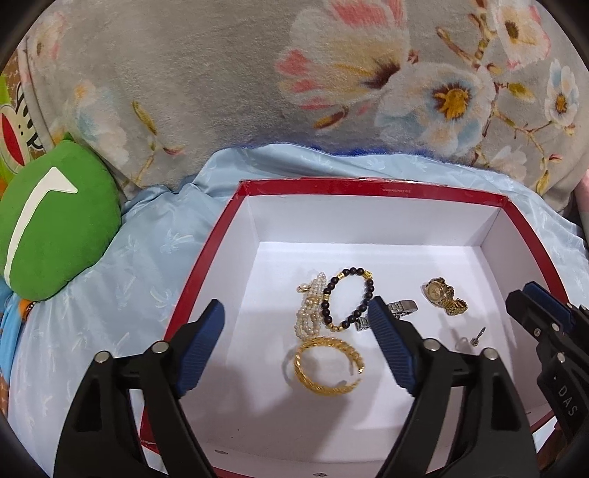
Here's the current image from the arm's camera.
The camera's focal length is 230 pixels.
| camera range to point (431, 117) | 266 millimetres |
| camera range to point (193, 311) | 140 millimetres |
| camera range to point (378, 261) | 248 millimetres |
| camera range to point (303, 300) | 222 millimetres |
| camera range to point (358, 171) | 270 millimetres |
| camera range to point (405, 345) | 72 millimetres |
